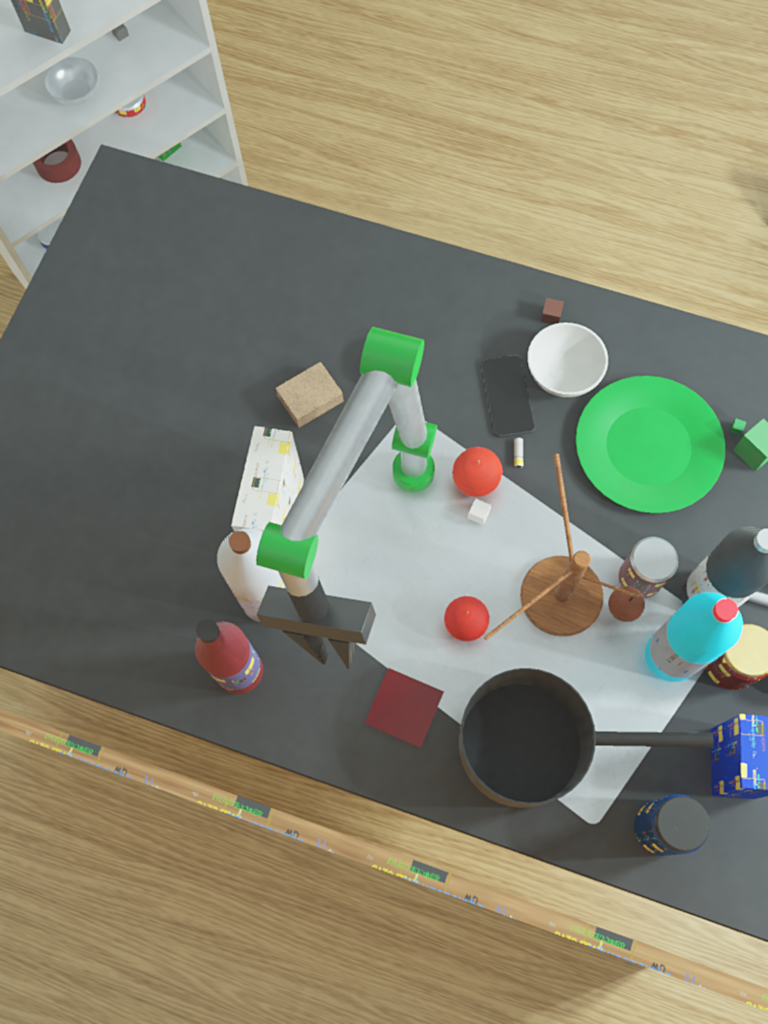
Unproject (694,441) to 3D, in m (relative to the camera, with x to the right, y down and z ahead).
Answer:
(0.536, -0.122, 1.834)

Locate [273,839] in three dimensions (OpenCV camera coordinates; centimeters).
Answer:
(-26.0, 77.1, 249.9)

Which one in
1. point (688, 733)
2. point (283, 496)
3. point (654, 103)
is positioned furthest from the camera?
point (654, 103)

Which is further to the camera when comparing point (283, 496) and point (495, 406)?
point (495, 406)

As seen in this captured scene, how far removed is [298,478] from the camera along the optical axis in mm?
1772

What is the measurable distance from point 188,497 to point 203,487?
31mm

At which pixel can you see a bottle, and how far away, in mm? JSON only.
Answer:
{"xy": [694, 637], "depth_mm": 1481}

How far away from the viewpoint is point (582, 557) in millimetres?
1547

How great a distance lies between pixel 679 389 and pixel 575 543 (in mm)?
338

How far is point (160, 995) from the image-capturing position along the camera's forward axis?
7.854ft

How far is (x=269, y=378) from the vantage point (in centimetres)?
189.6

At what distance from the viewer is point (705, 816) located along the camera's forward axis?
4.907 feet

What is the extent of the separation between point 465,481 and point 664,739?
51.5 centimetres

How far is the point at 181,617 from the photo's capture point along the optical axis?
1.756m

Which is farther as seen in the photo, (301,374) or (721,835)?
(301,374)

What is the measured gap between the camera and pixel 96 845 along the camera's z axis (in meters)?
2.502

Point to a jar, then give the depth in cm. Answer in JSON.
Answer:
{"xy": [742, 660], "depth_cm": 160.2}

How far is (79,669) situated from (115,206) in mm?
887

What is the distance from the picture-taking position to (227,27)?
129.42 inches
